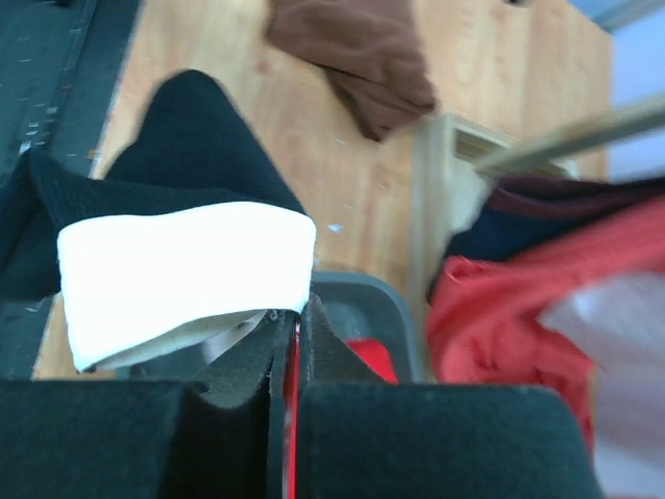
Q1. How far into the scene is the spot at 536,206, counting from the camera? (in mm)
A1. roughly 308 mm

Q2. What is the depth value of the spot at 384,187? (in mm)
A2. roughly 495 mm

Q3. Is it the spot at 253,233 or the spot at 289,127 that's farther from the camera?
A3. the spot at 289,127

